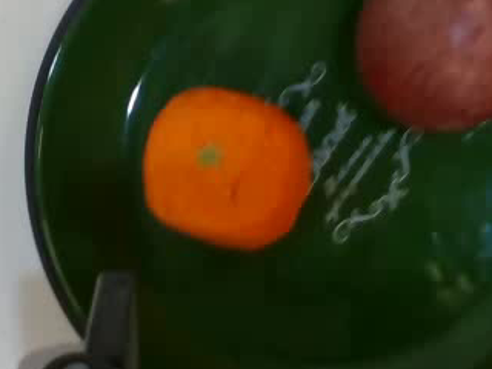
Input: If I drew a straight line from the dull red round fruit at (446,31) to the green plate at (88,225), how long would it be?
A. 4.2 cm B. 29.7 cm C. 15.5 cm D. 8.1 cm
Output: C
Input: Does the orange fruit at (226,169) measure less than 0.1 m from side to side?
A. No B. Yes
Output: B
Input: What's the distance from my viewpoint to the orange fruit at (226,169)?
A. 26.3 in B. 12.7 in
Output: B
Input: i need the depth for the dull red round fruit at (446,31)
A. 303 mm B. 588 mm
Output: A
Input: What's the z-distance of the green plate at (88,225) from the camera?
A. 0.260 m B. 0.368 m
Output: B
